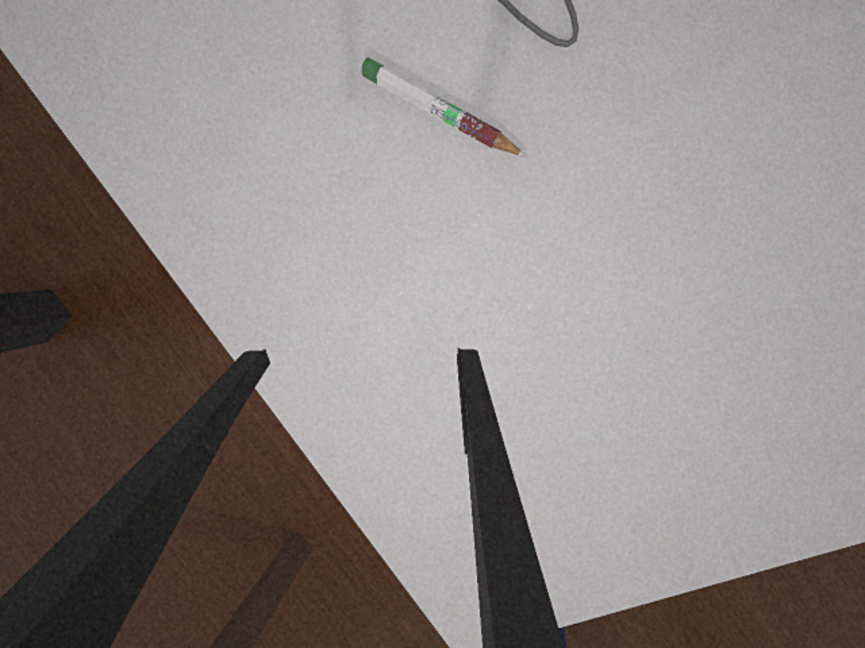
**Question:** From the fingertips, how far forward (along the gripper axis) is the pencil (cm)? No need to be exact.
**Answer:** 14 centimetres

**Question:** How far ahead of the fingertips, along the approach axis, is the spot at pixel column 256, row 170 (cm)? No need to be exact.
**Answer:** 16 centimetres

**Question:** Is the pencil further left than the gripper is? Yes or no?
**Answer:** No

**Question:** Say whether the spot at pixel column 396, row 505 is less than 35 centimetres from the pincer tips. Yes or no?
**Answer:** Yes

**Question:** Estimate how far the spot at pixel column 256, row 170 sits to the left or right of the gripper tips. Give it in cm. No need to be exact.
**Answer:** 10 centimetres left

**Question:** The spot at pixel column 25, row 49, relative to the gripper: left side or right side?
**Answer:** Left

